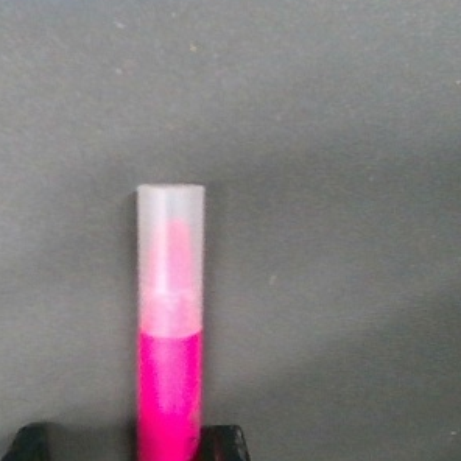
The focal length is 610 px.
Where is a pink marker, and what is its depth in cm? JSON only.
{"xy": [172, 391], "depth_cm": 14.3}
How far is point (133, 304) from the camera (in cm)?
15.2
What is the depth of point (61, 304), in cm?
15.1
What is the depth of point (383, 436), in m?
0.163
